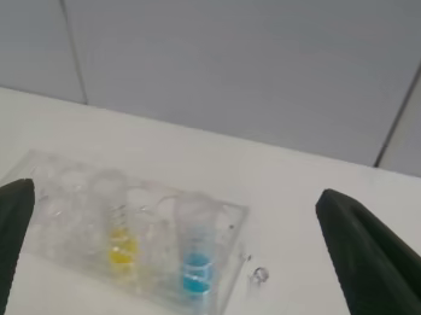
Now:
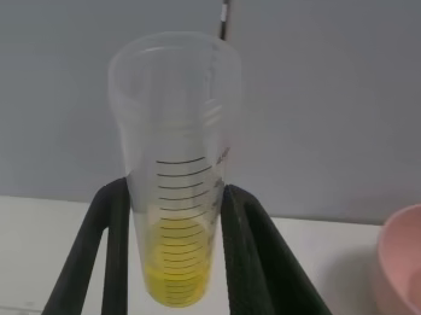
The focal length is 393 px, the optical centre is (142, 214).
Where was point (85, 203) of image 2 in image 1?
[260, 142]
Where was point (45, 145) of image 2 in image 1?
[241, 81]
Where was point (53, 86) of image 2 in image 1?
[267, 25]
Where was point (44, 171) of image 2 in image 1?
[232, 106]
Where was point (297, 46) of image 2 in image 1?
out of view
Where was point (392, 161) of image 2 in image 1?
out of view
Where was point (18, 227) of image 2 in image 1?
[200, 152]
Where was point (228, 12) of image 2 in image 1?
out of view
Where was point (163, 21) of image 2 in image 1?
out of view
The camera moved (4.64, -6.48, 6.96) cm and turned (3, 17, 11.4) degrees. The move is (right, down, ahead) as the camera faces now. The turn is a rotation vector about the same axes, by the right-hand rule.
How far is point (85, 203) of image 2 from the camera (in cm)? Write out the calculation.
In image 1: (260, 142)
Lens distortion: small
With the camera's turn undone = (260, 142) rotated by (-3, -17, -11.4) degrees = (127, 156)
Shift in y = 156 - 203 = -47 px
Pixels from centre = 156 - 214 = -58 px
Depth = (focal length * move down - pixels from centre * move ahead) / shift = (393 * (-6.48) - (-58) * 6.96) / (-47) = (-2546.64 - (-403.68)) / (-47) = -2142.96 / (-47) = 45.6 cm
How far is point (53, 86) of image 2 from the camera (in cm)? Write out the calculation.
In image 1: (267, 25)
Lens distortion: small
With the camera's turn undone = (267, 25) rotated by (-3, -17, -11.4) degrees = (111, 47)
Shift in x = 111 - 53 = 58 px
Pixels from centre = 111 - 142 = -31 px
Depth = (focal length * move right - pixels from centre * move ahead) / shift = (393 * 4.64 - (-31) * 6.96) / 58 = (1823.52 - (-215.76)) / 58 = 2039.28 / 58 = 35.2 cm
